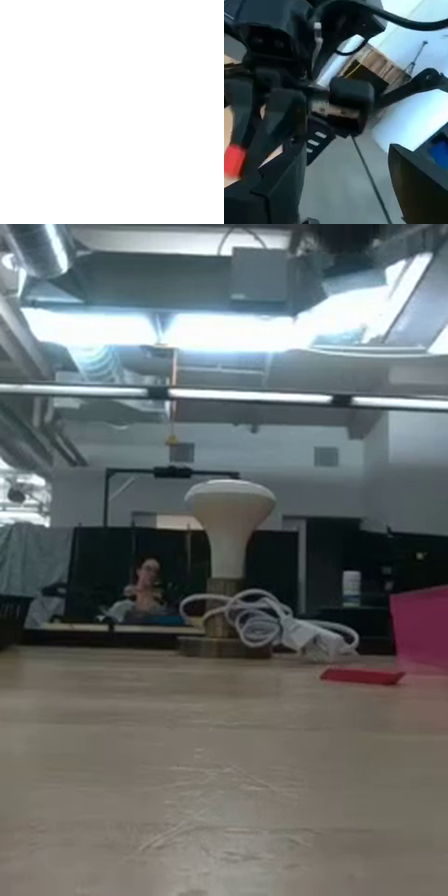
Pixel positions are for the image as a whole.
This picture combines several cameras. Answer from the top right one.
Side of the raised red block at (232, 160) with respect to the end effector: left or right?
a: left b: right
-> a
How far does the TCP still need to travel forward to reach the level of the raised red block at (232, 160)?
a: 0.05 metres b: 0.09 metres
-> a
